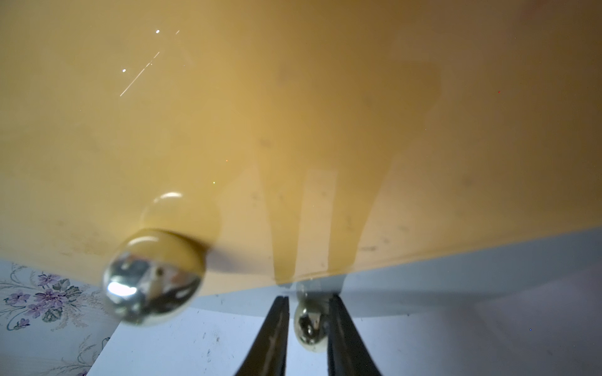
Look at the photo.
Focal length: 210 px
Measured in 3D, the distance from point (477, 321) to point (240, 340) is 19.0 cm.
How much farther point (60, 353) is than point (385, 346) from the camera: 25.2 cm.
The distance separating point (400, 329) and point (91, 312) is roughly 56.4 cm.
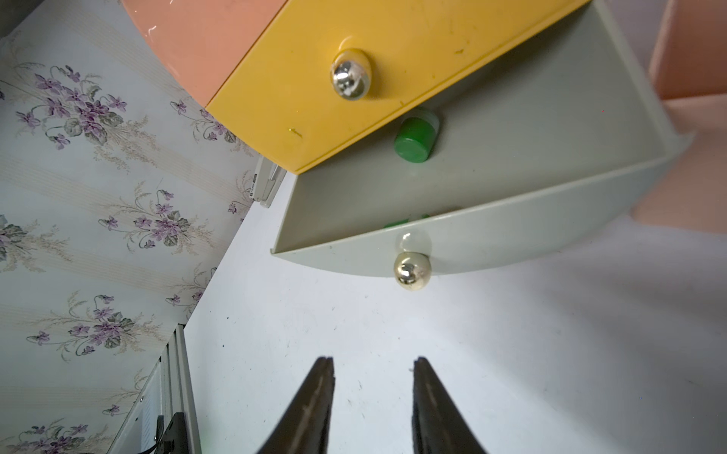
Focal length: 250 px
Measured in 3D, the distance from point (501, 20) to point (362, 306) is 21.6 cm.
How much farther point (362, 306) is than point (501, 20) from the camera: 14.7 cm.
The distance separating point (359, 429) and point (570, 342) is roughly 16.1 cm.
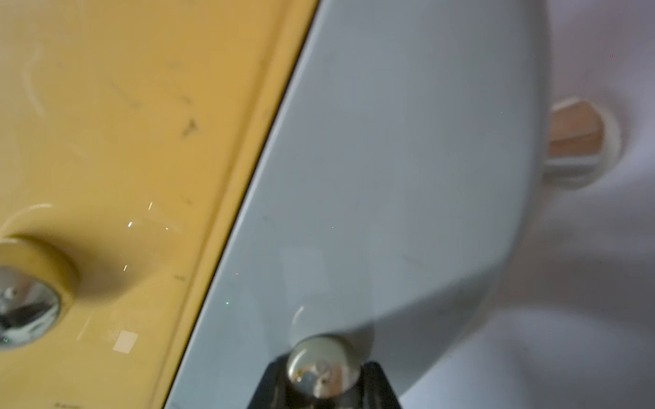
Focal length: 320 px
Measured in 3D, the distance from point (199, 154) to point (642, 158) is 11.4 cm.
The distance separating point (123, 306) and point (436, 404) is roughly 11.6 cm.
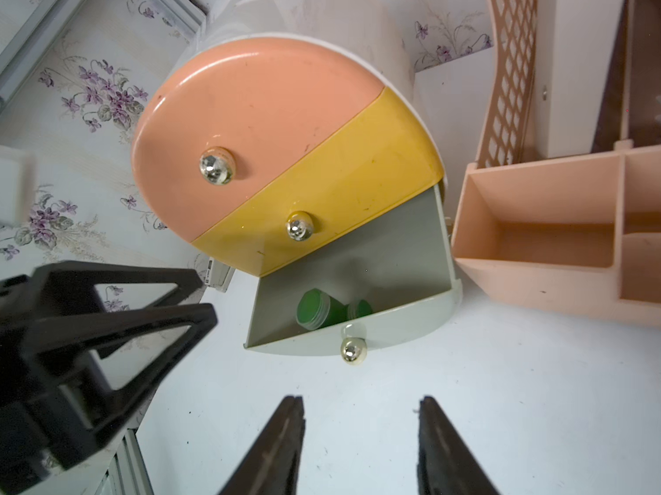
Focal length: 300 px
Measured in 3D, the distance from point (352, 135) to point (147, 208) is 57.1 cm.
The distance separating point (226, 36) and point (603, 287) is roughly 23.8 cm.
